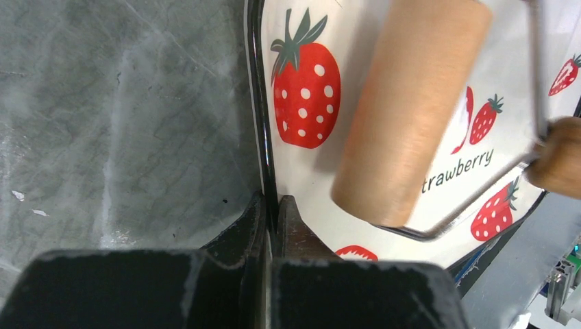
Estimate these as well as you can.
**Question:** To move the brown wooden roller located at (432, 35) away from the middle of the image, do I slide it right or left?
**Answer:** right

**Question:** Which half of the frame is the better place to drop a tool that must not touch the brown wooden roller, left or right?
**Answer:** left

